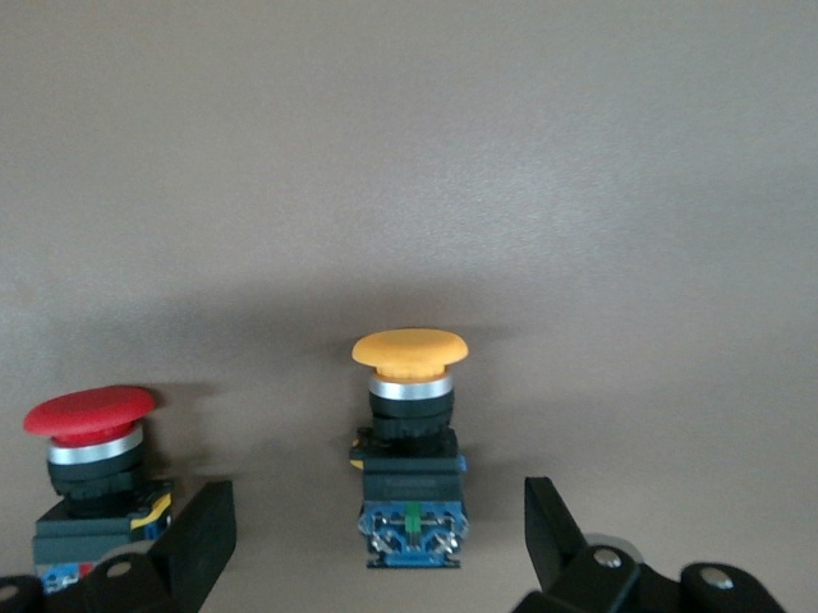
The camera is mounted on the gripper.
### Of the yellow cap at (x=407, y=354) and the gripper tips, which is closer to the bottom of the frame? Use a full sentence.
The gripper tips are closer to the bottom edge than the yellow cap at (x=407, y=354).

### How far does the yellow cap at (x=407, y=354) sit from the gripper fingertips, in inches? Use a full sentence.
The gap between the jaw tips and the yellow cap at (x=407, y=354) is about 1.8 in.

